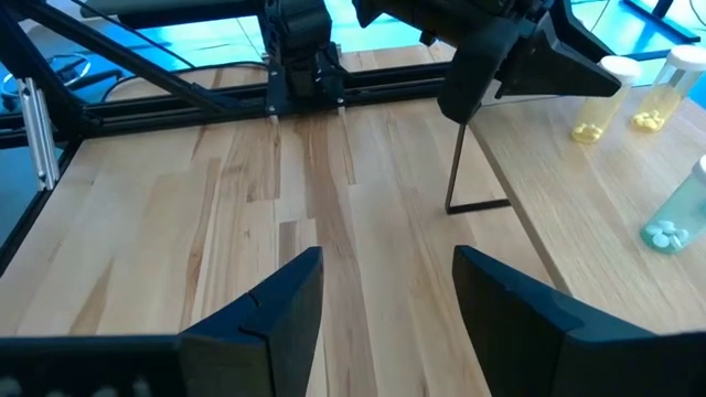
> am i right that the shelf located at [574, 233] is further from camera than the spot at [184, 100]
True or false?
false
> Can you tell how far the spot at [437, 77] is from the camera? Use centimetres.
around 60.8cm
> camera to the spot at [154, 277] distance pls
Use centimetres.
around 39.0cm
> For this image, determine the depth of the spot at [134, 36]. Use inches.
around 30.8in
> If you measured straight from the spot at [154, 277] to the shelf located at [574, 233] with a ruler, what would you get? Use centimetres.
around 40.3cm
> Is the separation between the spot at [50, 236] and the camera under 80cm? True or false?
true
